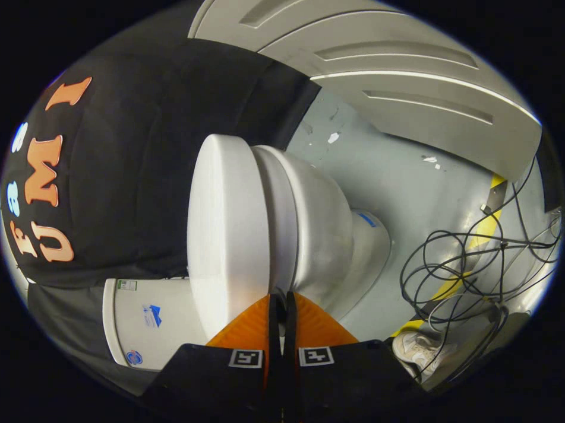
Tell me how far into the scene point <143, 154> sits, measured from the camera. Estimated at 64.2cm.
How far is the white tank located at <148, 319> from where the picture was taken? I'd estimate 34.7cm.
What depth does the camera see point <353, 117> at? Somewhere near 58.7cm.
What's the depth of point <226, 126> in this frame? It's about 75.7cm away.
